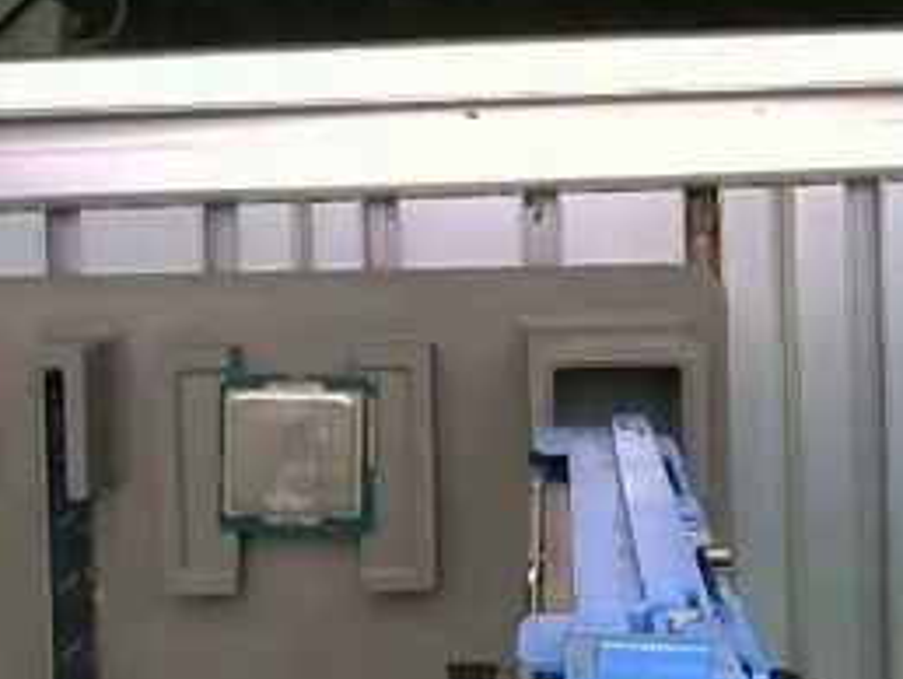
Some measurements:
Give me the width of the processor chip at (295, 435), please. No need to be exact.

3 centimetres wide.

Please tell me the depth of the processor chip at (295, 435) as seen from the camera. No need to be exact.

It's 33 centimetres away.

